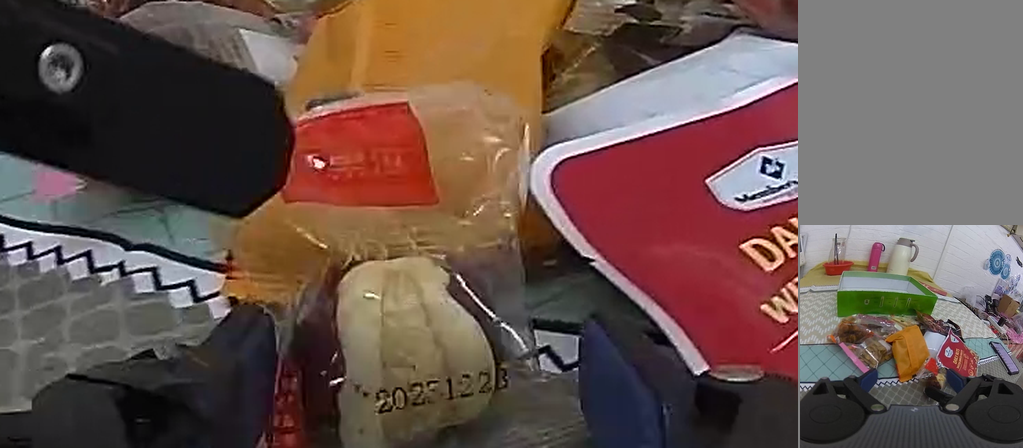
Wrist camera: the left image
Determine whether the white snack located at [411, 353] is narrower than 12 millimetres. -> No.
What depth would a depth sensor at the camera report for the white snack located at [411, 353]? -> ~149 millimetres.
